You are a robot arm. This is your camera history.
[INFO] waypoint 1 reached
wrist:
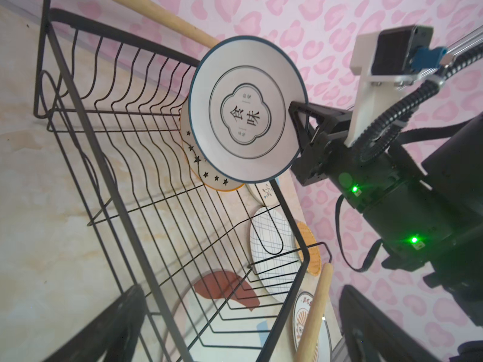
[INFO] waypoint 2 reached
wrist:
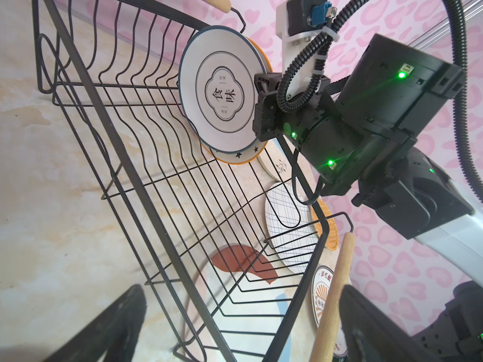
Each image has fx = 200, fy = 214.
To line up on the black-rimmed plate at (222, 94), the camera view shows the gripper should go up.
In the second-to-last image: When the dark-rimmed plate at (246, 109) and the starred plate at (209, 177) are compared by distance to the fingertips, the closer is the dark-rimmed plate.
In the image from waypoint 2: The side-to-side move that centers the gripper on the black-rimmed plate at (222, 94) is 1.2 inches to the left.
